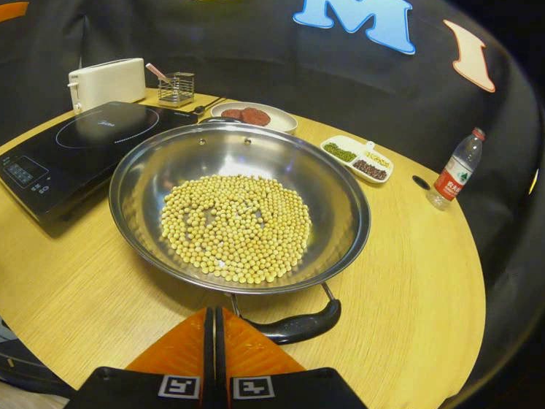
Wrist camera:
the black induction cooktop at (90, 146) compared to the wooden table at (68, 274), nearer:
The wooden table.
